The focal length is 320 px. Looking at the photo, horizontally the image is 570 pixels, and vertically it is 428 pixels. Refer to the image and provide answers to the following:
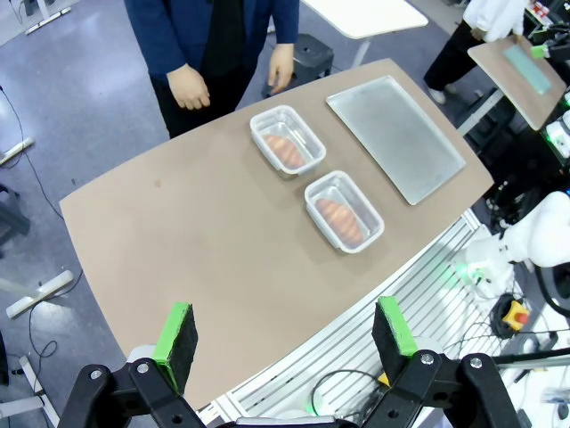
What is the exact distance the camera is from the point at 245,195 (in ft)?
2.542

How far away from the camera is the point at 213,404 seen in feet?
2.329

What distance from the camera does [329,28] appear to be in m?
2.426

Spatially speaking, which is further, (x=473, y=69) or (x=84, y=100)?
(x=473, y=69)

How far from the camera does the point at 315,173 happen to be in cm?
83.3

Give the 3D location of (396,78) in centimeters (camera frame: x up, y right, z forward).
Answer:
(50.6, 40.3, 104.2)

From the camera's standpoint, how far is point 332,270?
0.745 metres

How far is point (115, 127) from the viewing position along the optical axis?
1757mm

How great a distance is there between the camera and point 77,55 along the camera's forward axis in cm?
192.3

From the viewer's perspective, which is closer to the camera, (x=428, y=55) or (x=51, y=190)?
(x=51, y=190)

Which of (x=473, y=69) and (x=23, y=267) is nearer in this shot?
(x=23, y=267)

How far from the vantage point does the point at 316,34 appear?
7.739 ft

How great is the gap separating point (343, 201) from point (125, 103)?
1.709 metres

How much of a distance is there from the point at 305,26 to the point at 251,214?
2.284m

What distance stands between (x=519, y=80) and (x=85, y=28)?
3328mm

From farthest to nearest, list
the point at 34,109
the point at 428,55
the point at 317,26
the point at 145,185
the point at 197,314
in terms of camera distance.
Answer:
the point at 428,55 → the point at 317,26 → the point at 34,109 → the point at 145,185 → the point at 197,314

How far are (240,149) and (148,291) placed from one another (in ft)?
1.375

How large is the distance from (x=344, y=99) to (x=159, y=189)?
0.608 m

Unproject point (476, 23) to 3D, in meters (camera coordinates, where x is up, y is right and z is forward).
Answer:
(1.237, 1.218, 1.523)

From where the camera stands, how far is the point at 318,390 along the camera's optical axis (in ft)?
2.500

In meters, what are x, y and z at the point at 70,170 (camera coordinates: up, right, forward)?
(0.285, -1.269, 1.612)

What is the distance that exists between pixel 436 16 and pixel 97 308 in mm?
4256

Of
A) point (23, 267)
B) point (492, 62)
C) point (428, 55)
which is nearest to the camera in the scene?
point (23, 267)
